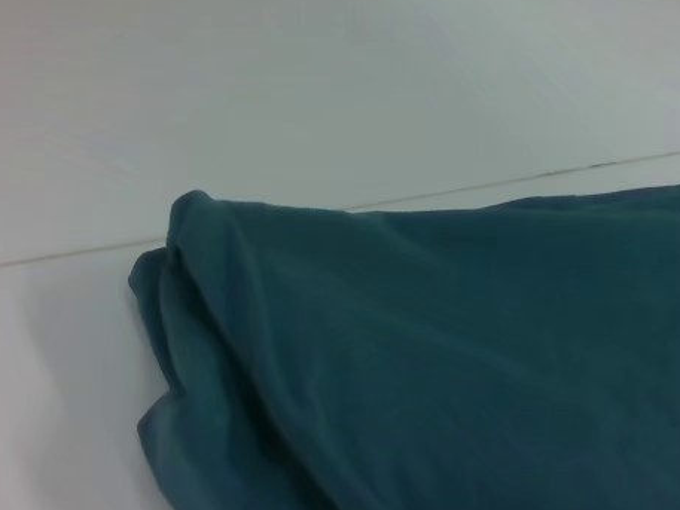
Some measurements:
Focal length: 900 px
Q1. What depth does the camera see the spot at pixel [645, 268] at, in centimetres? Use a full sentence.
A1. The spot at pixel [645, 268] appears at a camera distance of 35.3 centimetres.

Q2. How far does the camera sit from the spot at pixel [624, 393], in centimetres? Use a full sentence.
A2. The spot at pixel [624, 393] is at a depth of 29.8 centimetres.

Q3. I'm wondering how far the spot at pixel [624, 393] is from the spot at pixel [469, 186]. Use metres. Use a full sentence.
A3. From the spot at pixel [469, 186] to the spot at pixel [624, 393] it is 0.142 metres.

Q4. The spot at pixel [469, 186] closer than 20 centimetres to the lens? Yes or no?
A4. No.

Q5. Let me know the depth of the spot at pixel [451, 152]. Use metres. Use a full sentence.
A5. From where the picture was taken, the spot at pixel [451, 152] is about 0.437 metres away.

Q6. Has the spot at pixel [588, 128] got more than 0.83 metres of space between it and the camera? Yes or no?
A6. No.

